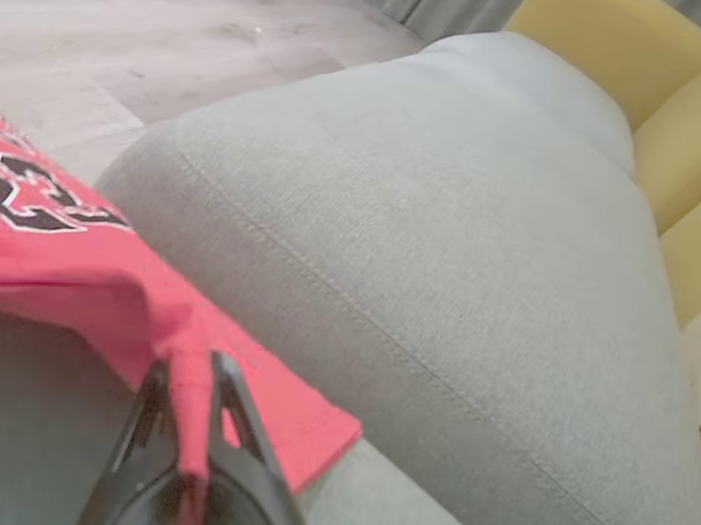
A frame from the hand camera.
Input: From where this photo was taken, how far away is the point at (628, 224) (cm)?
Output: 101 cm
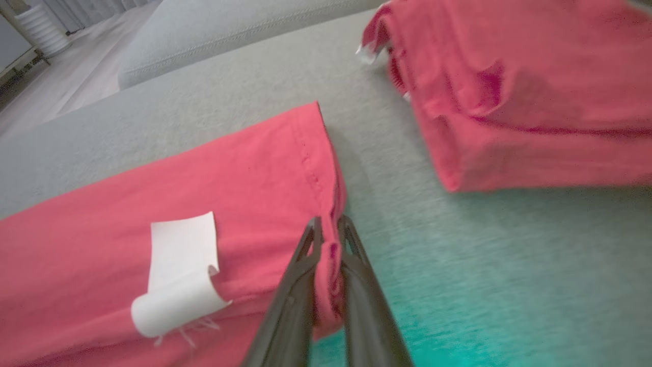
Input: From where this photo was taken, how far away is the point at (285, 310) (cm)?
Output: 6 cm
